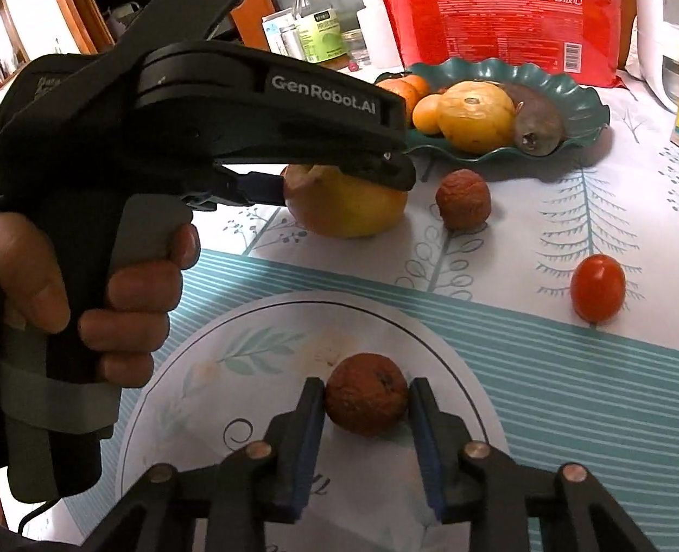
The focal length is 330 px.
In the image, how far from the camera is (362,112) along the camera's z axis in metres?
0.091

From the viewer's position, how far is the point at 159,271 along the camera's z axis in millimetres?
97

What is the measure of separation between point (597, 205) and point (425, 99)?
0.149 m

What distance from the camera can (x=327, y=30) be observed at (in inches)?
17.97

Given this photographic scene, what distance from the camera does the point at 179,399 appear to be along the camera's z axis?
162 mm

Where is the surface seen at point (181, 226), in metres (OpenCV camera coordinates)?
(-0.055, -0.018, 0.106)

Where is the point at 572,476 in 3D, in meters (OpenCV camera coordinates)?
(0.055, 0.047, 0.053)

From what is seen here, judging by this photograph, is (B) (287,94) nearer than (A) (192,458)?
Yes

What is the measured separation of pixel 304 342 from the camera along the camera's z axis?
16.1cm

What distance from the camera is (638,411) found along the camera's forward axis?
8.4 cm

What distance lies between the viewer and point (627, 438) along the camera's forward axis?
8.1 centimetres

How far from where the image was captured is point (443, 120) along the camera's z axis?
19.6 centimetres

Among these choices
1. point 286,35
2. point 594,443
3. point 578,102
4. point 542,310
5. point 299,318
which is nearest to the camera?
point 594,443

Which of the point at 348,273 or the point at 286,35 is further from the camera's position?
the point at 286,35

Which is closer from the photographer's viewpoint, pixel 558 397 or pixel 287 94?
pixel 287 94

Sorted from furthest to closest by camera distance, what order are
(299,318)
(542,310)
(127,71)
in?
1. (299,318)
2. (542,310)
3. (127,71)

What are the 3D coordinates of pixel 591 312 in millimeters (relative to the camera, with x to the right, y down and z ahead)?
(106, 14, 110)

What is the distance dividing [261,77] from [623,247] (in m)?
0.189

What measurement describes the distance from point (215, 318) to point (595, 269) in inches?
7.96

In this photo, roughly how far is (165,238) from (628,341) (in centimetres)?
19.2

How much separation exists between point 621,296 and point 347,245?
0.489ft

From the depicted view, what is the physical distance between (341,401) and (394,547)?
2.37 inches

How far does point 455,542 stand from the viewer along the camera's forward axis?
3.28 inches
